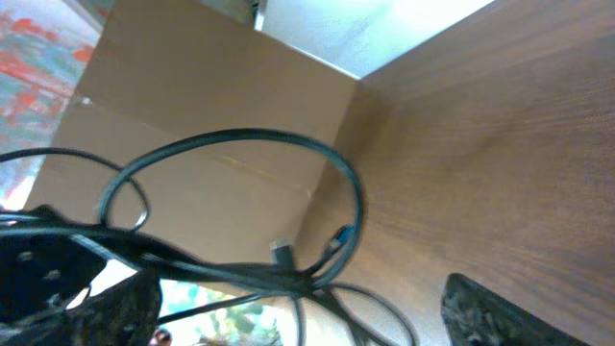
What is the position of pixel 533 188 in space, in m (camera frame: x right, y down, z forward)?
(0.239, 0.017, 0.323)

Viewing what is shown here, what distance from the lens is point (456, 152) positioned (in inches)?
18.04

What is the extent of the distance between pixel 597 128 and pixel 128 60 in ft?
3.393

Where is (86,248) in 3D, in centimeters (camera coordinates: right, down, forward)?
(-17.0, 5.9, 24.2)

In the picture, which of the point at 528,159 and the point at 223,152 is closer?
the point at 528,159

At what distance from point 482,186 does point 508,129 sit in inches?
3.06

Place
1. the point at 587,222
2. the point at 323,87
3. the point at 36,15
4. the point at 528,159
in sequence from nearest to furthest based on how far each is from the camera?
the point at 587,222
the point at 528,159
the point at 323,87
the point at 36,15

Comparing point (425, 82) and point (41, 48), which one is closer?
point (425, 82)

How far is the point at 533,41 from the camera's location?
0.398m

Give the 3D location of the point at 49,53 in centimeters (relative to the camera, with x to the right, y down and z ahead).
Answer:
(-177.1, -82.9, 214.4)

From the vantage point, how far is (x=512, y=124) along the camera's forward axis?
381 millimetres

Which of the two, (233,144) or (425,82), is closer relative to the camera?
(425,82)

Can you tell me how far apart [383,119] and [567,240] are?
0.505 metres

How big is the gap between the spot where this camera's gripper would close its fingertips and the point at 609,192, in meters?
0.306

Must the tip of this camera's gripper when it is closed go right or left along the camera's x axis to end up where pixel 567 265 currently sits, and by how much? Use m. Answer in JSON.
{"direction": "right", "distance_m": 0.229}

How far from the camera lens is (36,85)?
2.133m

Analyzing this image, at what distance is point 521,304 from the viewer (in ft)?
0.957

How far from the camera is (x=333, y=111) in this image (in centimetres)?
102.5

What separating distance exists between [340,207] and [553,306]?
0.527 meters

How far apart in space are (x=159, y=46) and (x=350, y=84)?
0.597 meters

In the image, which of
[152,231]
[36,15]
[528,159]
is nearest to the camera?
[528,159]

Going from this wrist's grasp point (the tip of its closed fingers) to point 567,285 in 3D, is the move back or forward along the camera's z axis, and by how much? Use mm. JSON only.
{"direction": "forward", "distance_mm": 168}

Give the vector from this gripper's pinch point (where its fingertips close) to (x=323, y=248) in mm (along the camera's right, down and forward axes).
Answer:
(47, 155, 690)

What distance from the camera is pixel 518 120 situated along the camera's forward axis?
0.374 metres

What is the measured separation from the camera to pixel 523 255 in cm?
30.8

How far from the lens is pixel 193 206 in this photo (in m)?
0.948

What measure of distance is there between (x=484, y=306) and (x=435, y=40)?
2.257 ft
